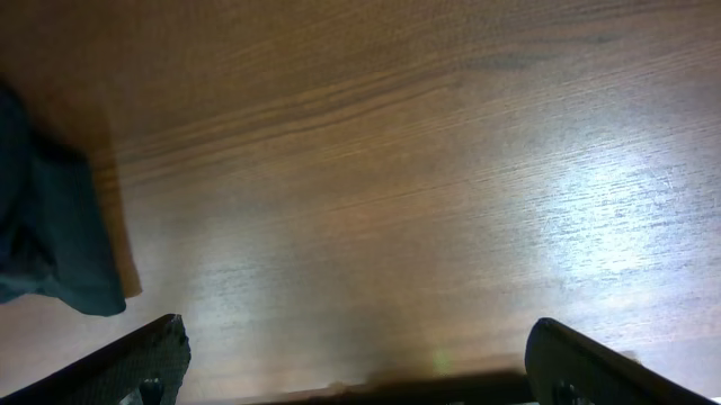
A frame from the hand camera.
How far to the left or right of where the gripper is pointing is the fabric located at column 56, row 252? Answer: 29.2 centimetres left.
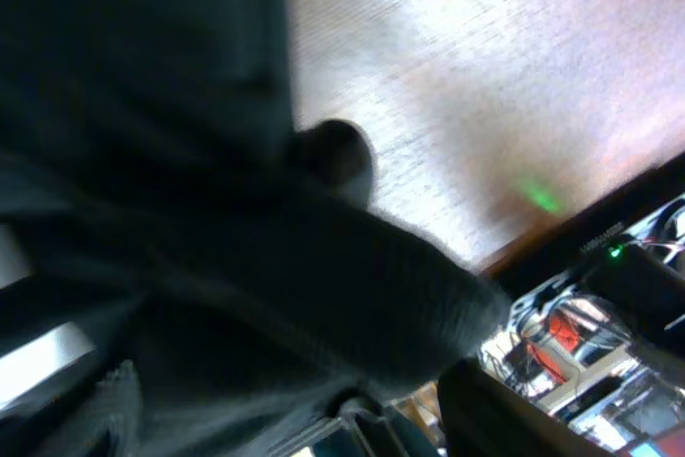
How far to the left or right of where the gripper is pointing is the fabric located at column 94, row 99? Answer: 5.7 centimetres left.
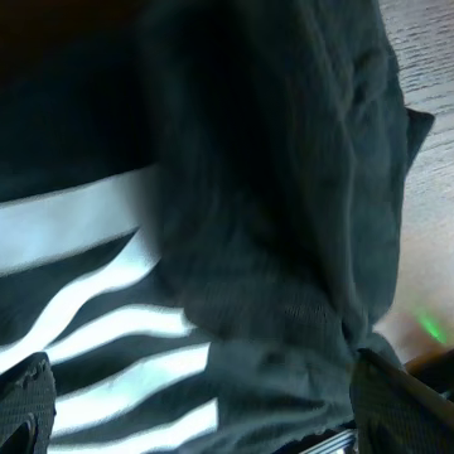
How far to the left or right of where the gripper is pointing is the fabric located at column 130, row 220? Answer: 2.2 centimetres left.
